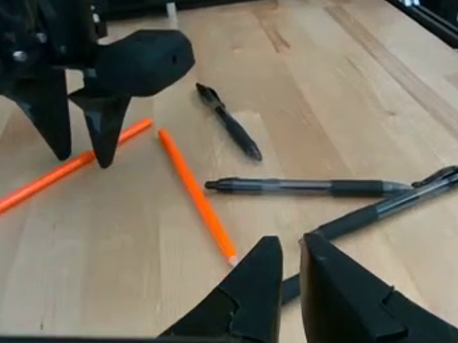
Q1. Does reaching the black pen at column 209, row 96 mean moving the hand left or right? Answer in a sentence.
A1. To center on the black pen at column 209, row 96, the arm must translate left.

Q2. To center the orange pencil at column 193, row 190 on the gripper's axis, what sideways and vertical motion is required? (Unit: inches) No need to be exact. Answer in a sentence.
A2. The in-plane displacement from the gripper axis to the orange pencil at column 193, row 190 amounts to 2 in to the left and 2 in down.

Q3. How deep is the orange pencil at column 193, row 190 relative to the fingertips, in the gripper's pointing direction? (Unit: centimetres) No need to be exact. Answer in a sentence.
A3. The approach depth from the fingertips to the orange pencil at column 193, row 190 is about 19 cm.

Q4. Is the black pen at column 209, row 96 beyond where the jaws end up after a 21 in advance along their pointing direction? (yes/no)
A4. No

